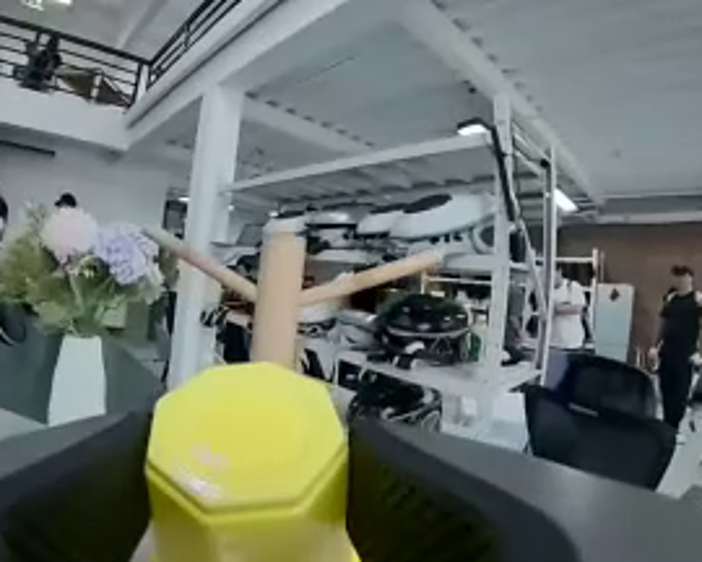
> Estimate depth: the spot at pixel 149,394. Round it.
Approx. 2.8 m.
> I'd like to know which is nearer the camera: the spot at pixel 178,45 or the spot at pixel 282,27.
The spot at pixel 282,27.
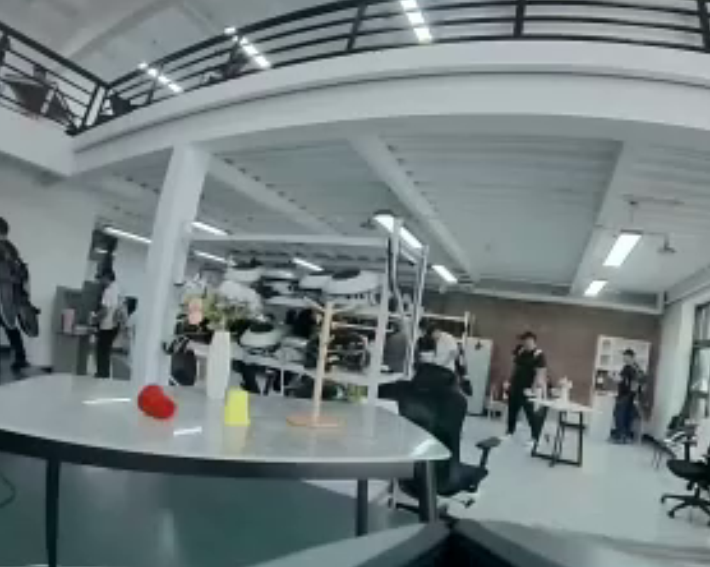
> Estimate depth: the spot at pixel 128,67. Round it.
Approx. 6.3 m.
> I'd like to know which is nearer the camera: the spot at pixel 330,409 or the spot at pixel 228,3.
The spot at pixel 330,409.
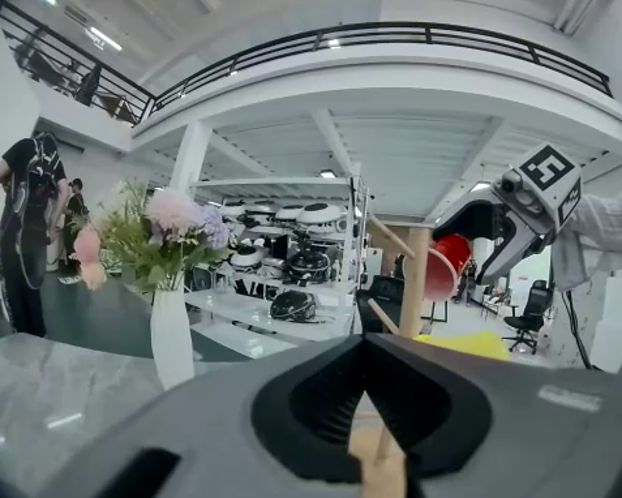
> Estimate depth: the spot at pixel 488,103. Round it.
Approx. 0.9 m.
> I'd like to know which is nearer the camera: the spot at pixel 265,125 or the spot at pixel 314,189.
The spot at pixel 314,189.
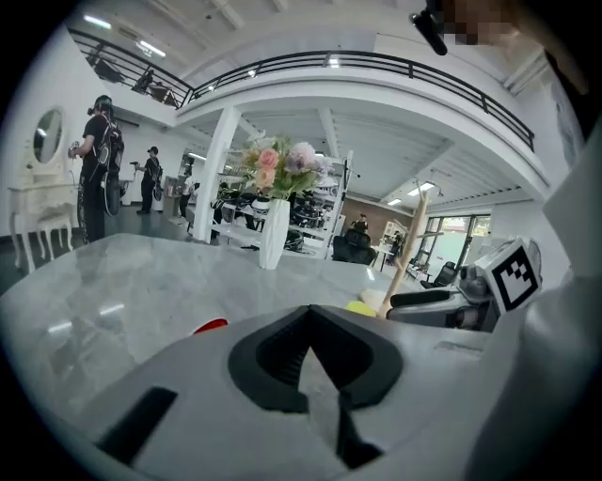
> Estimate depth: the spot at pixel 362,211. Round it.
Approx. 5.0 m.
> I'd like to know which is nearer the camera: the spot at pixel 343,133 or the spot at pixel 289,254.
The spot at pixel 289,254.
